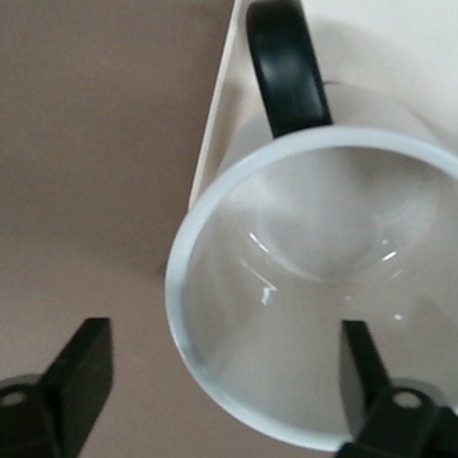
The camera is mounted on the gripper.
What is the lateral distance, with direction, from the gripper tips to the cup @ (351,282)? [cm]
Right by 4.9 cm

3 cm forward along the gripper axis — would that still leave it short of the cup? (Y/N)
Y

